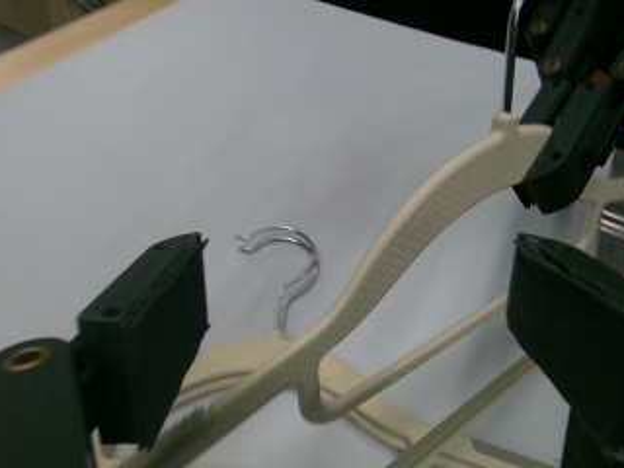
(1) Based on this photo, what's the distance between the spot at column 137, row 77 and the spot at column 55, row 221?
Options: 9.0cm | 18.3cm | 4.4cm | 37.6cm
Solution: 18.3cm
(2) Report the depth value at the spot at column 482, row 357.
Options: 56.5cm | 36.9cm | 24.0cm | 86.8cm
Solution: 24.0cm
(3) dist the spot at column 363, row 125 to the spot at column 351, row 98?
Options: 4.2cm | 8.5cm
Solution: 4.2cm
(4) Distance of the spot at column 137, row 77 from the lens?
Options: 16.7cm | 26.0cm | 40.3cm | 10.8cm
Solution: 40.3cm
